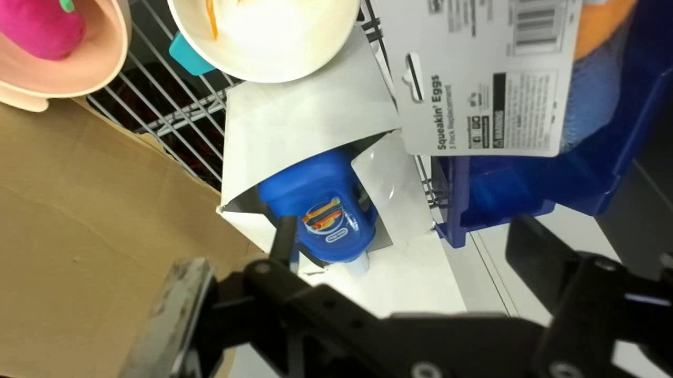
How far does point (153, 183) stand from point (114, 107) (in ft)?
0.26

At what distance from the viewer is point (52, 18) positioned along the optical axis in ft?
0.84

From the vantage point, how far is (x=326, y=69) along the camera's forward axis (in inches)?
12.34

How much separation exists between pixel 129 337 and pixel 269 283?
0.936ft

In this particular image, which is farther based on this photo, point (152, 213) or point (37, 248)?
point (152, 213)

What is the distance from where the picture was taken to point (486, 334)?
8.7 cm

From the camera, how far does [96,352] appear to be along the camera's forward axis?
0.979 feet

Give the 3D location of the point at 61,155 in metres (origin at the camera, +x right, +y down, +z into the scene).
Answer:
(-0.223, -0.028, 0.313)

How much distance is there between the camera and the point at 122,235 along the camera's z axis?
34.0 centimetres

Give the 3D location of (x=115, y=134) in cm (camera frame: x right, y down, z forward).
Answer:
(-21.0, -5.2, 36.7)

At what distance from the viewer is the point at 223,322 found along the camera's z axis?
0.350 feet

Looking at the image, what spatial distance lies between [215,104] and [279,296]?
0.33 metres

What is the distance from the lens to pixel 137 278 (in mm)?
343

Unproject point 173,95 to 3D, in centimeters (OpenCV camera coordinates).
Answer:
(-15.6, -9.1, 37.2)

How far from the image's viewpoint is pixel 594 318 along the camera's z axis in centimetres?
8.3

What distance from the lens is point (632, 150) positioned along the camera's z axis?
0.28 m

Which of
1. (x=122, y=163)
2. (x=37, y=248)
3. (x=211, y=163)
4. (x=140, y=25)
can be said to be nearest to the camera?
(x=37, y=248)

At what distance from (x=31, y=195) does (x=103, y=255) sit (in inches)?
2.74

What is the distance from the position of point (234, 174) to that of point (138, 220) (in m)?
0.14

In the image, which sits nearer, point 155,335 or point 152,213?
point 155,335

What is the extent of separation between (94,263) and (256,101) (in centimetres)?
18.7

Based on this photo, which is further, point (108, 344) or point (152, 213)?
point (152, 213)

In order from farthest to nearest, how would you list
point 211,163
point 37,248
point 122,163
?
point 211,163
point 122,163
point 37,248
